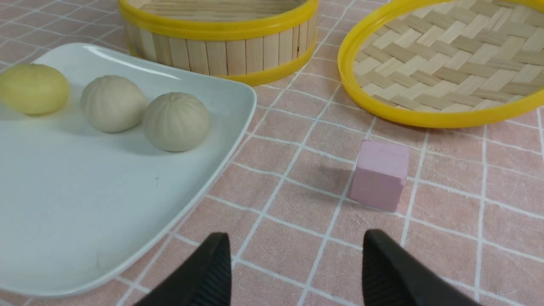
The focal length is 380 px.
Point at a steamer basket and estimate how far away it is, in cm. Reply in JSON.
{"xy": [242, 41], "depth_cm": 37.0}
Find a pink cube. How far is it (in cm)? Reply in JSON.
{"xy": [378, 183], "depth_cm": 27.0}
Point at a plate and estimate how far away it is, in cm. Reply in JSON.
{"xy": [99, 191], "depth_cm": 28.7}
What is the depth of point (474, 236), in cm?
26.9
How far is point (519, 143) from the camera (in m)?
0.346
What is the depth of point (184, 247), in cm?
25.4
